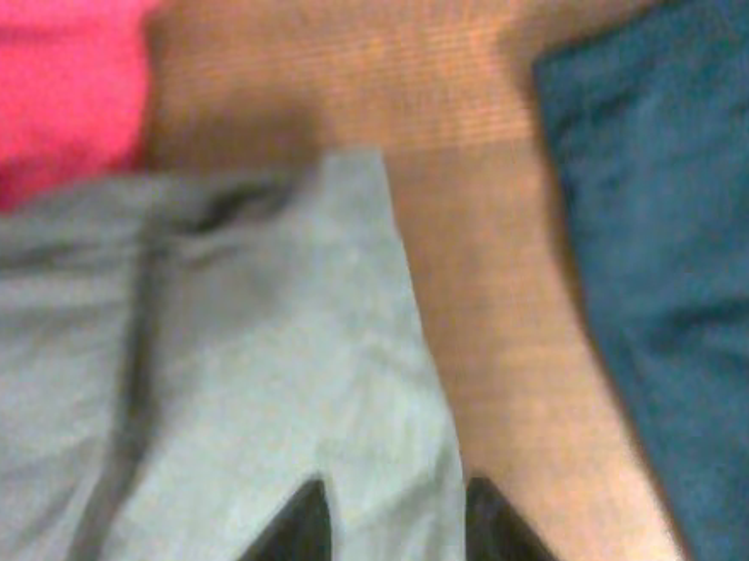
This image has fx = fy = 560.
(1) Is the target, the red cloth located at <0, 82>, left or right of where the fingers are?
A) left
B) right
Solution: A) left
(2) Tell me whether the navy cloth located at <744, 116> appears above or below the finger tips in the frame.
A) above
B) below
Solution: A) above
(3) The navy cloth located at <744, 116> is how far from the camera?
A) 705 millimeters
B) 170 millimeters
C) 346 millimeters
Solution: B) 170 millimeters
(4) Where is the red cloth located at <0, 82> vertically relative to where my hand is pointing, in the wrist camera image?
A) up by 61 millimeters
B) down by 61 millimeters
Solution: A) up by 61 millimeters
